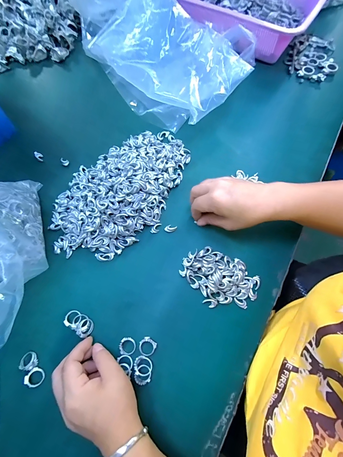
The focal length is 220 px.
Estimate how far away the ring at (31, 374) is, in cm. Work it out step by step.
Edge pixels: (42, 369), (27, 386)
Real size ≈ 3.0 cm
Apparent size = √((42 - 27)² + (386 - 369)²) = 23 px
Distance from the camera = focal length · real size / apparent size = 220 · 3.0 / 23 = 28.7 cm
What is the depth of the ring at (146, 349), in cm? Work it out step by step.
Edge pixels: (148, 336), (148, 356)
Real size ≈ 2.7 cm
Apparent size = 356 - 336 = 20 px
Distance from the camera = focal length · real size / apparent size = 220 · 2.7 / 20 = 29.7 cm
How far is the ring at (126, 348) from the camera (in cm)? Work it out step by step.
Edge pixels: (127, 337), (127, 355)
Real size ≈ 2.4 cm
Apparent size = 355 - 337 = 18 px
Distance from the camera = focal length · real size / apparent size = 220 · 2.4 / 18 = 29.3 cm
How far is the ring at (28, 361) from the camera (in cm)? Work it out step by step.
Edge pixels: (28, 351), (28, 371)
Real size ≈ 2.6 cm
Apparent size = 371 - 351 = 20 px
Distance from the camera = focal length · real size / apparent size = 220 · 2.6 / 20 = 28.6 cm
